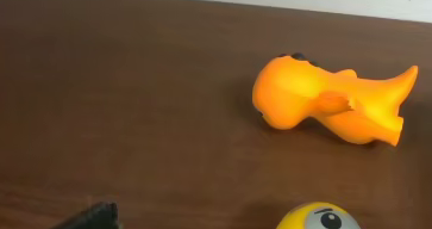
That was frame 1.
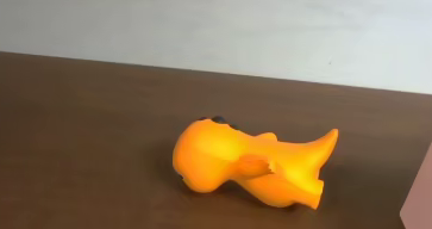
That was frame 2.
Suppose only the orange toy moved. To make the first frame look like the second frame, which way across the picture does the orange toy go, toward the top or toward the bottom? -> Toward the bottom.
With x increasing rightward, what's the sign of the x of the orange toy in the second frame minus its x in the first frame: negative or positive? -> Negative.
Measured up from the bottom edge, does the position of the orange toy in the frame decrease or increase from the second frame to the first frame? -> Increase.
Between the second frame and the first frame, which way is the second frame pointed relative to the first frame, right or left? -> Right.
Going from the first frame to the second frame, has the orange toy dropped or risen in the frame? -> Dropped.
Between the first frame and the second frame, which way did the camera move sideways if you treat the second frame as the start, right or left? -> Left.
